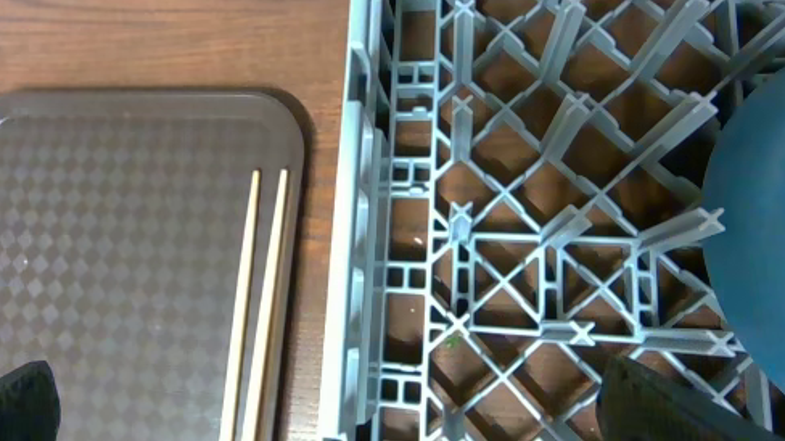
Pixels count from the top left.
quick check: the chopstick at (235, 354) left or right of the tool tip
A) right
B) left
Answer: B) left
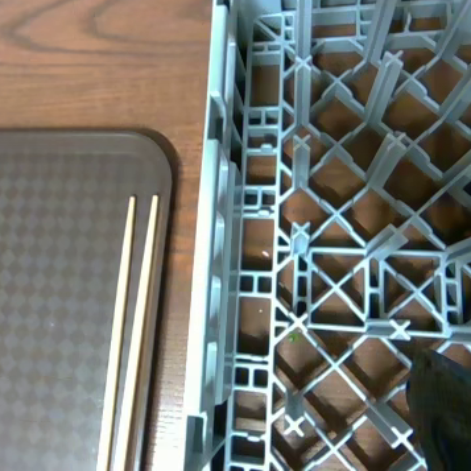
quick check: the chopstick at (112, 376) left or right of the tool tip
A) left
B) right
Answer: A) left
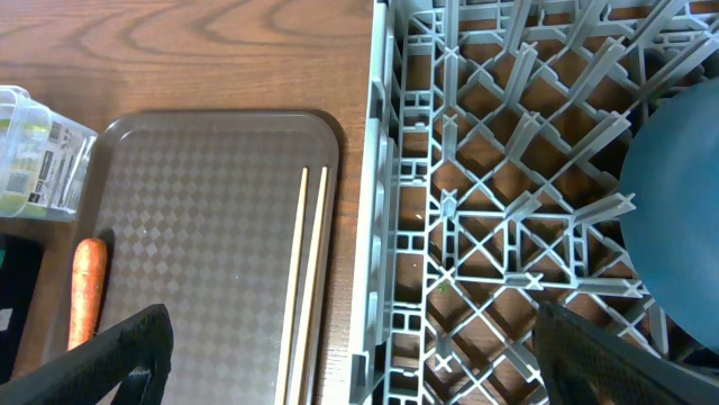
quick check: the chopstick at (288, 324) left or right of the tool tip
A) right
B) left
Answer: B) left
